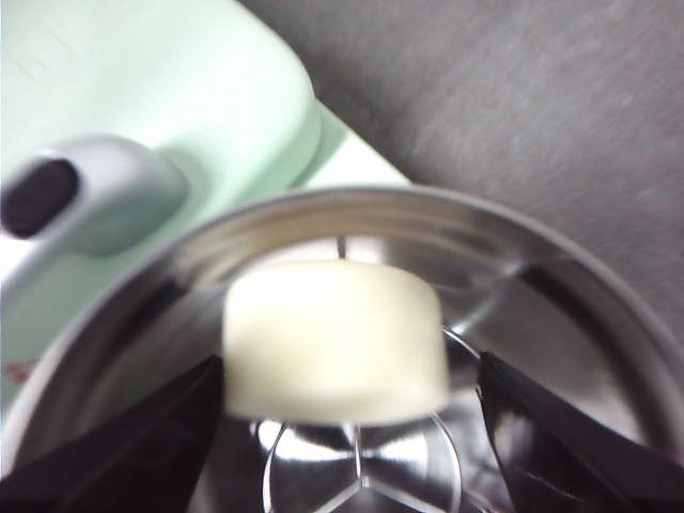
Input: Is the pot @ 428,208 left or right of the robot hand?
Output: right
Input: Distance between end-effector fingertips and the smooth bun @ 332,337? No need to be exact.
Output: 2 centimetres
